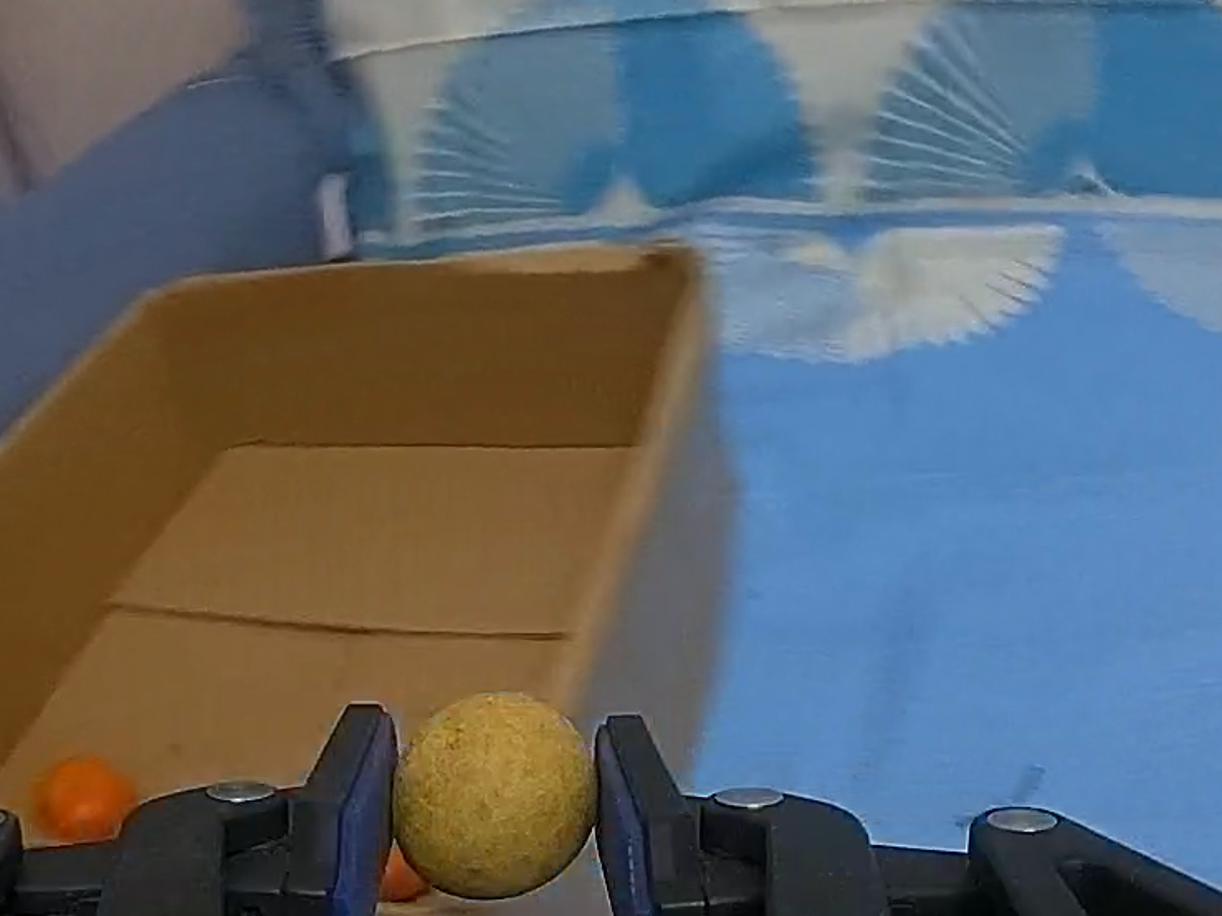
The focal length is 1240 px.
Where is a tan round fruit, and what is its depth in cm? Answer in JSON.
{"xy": [495, 777], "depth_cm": 12.5}
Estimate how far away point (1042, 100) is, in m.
0.675
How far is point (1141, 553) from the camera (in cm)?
47.8
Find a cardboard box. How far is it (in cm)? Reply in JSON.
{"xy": [404, 486], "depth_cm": 60.0}
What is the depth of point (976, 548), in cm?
51.2
